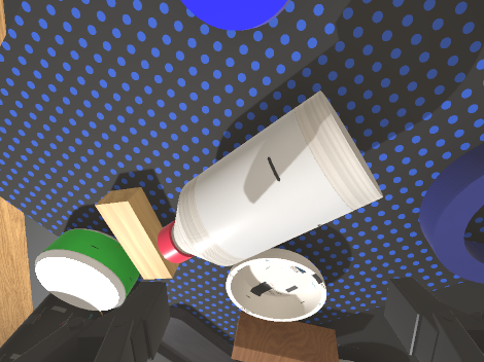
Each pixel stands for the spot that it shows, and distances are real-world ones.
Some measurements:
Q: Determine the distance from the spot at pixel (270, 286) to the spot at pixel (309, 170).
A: about 17 cm
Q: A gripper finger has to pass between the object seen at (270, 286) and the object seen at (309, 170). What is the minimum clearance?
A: about 2 cm
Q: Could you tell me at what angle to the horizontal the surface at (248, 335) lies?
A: about 90 degrees
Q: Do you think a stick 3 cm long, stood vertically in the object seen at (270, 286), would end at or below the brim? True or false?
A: false
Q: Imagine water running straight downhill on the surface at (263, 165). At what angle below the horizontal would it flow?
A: about 48 degrees
